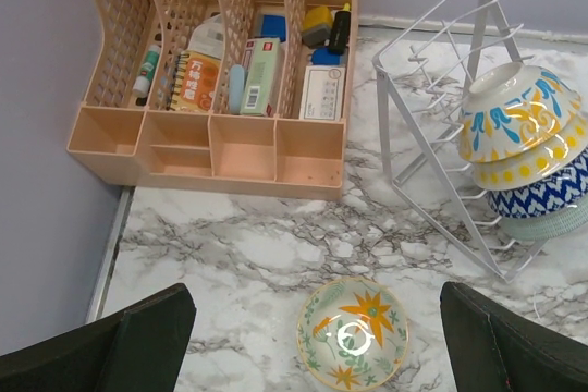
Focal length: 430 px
Give me the direct distance from the blue-and-orange bowl near <518, 101> to the star-flower bowl near <353, 333>. [mm]
300
the star-flower bowl near <353, 333> vs the yellow-dotted bowl near <535, 156>, which is further away
star-flower bowl
Who's farther from the camera here, the blue-and-orange bowl near <518, 101> or the dish rack?
dish rack
Distance from the orange file organizer near <219, 80> to the dish rack near <442, 180> (mm)?
302
Find which of the teal bowl near <562, 218> and the orange file organizer lies farther from the camera.
orange file organizer
